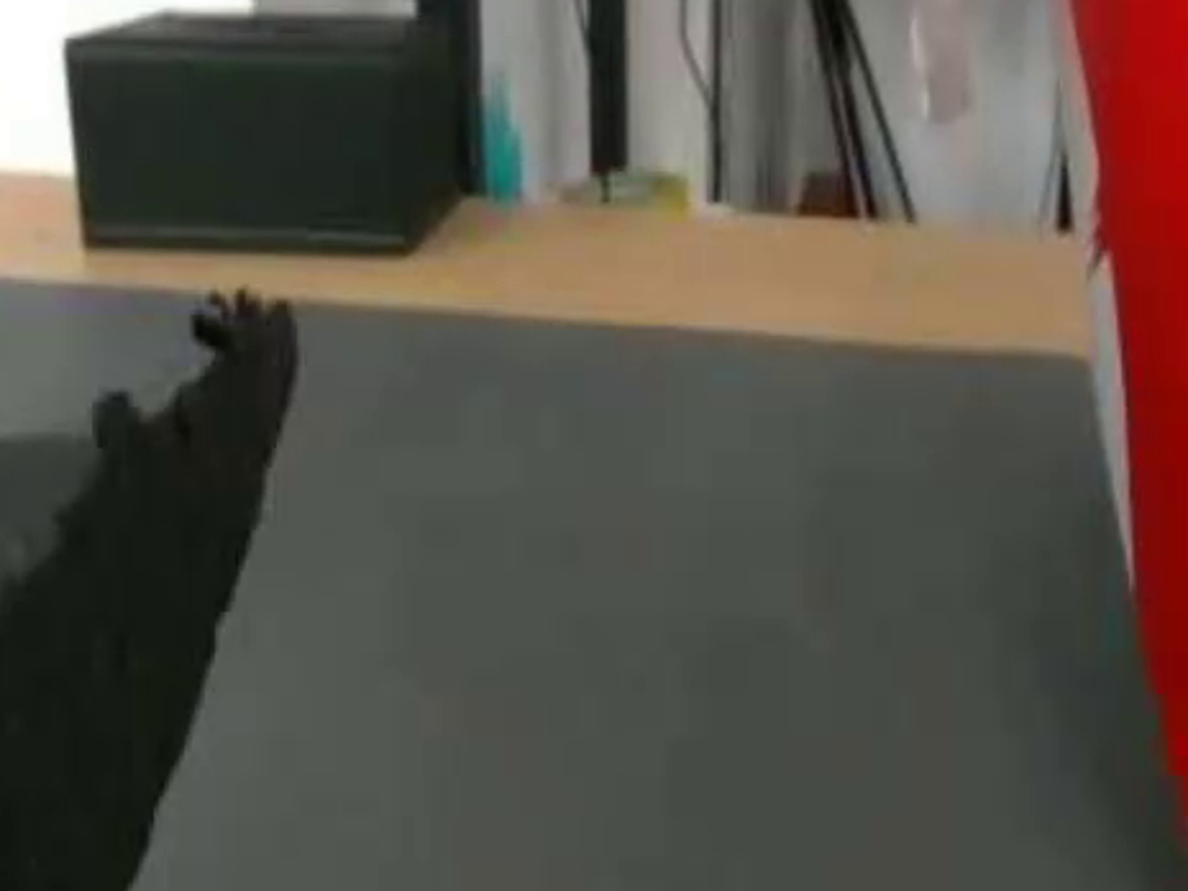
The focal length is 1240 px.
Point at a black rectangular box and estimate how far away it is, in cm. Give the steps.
Pixel: (249, 131)
Edge pixels: (74, 129), (458, 136)
Span in the image = sqrt((458 - 74)^2 + (136 - 129)^2) = 384 px
Physical span: about 22.7 cm
Depth = focal length * physical span / span in the image = 1240 * 22.7 / 384 = 73.3 cm
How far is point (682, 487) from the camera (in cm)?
50.3
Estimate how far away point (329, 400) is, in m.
0.561
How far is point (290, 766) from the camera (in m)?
0.353
